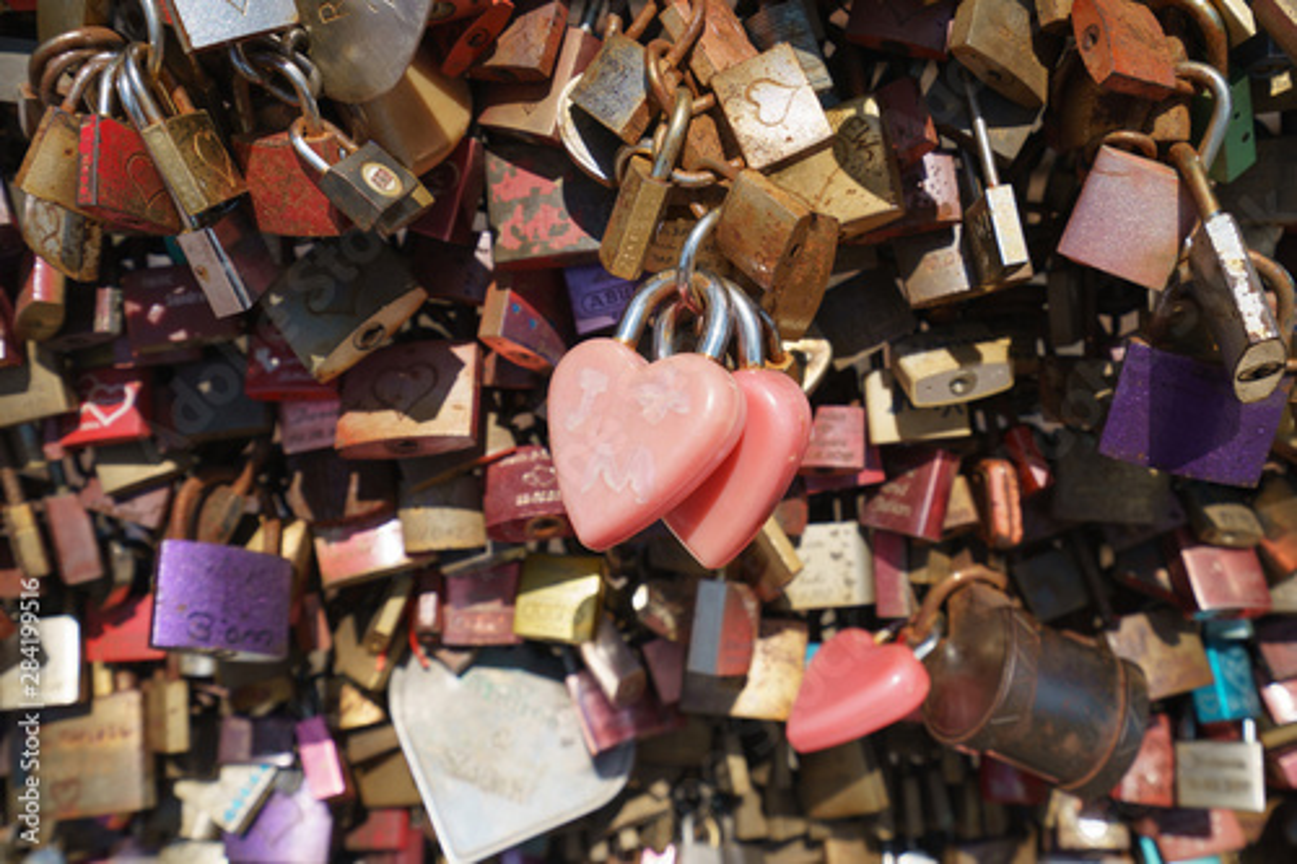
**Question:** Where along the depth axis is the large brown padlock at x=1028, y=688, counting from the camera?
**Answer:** It's 31.6 cm away.

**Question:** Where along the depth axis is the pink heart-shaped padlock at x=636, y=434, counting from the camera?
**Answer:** It's 21.5 cm away.

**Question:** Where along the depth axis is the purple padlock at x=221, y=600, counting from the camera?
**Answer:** It's 31.6 cm away.

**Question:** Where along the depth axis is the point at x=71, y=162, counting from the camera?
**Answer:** It's 25.2 cm away.

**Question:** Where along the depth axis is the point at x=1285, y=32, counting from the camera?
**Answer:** It's 26.5 cm away.

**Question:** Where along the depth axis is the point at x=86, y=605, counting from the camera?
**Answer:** It's 36.8 cm away.

